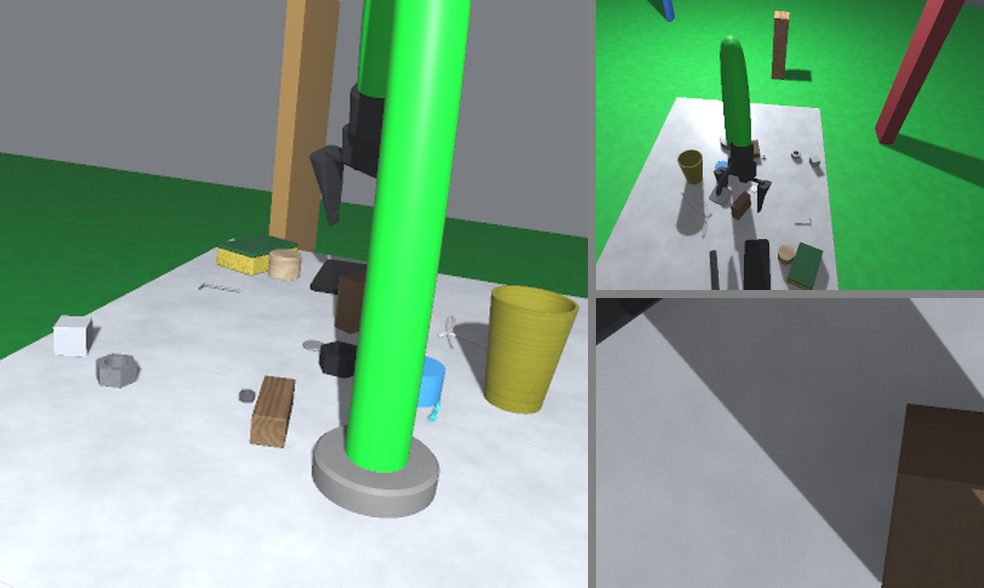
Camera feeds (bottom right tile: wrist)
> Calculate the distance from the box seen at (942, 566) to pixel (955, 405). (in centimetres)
It's about 6.5 centimetres.
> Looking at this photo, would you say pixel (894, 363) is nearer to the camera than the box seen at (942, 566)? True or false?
false
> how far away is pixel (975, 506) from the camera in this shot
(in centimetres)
Around 12.7 centimetres.
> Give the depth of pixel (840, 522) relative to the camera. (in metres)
Roughly 0.203 metres from the viewpoint.
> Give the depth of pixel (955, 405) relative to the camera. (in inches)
Around 7.2 inches.
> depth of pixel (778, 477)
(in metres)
The depth is 0.203 metres.
